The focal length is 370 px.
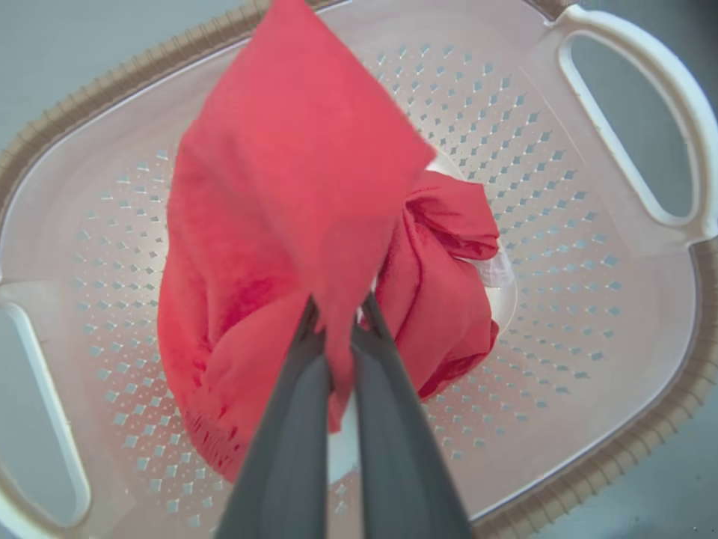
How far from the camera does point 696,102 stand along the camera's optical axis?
0.435 feet

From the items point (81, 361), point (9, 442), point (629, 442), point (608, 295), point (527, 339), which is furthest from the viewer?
point (9, 442)

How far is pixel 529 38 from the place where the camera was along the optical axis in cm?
17.6

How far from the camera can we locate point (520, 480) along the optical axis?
0.485ft

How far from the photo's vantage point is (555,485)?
13.7cm

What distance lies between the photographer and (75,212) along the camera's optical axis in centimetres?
18.2

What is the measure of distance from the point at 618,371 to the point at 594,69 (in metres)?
0.28

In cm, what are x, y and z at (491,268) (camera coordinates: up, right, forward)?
(0.1, 9.6, 26.6)

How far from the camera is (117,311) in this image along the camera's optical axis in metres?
0.21

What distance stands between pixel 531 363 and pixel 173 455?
21.2cm

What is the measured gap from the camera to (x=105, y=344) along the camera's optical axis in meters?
0.19

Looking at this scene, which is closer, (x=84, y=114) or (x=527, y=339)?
(x=84, y=114)

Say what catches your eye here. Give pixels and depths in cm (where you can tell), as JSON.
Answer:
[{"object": "basket", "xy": [99, 98], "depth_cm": 15.4}, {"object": "red clothing", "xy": [277, 188]}]

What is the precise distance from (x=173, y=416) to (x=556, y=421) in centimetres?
20.2

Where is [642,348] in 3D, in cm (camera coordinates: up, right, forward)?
(-3.6, 13.0, 16.7)

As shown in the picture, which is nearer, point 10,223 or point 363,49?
point 10,223

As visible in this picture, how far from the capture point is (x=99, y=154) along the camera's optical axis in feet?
0.57

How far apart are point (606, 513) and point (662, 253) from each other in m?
0.23
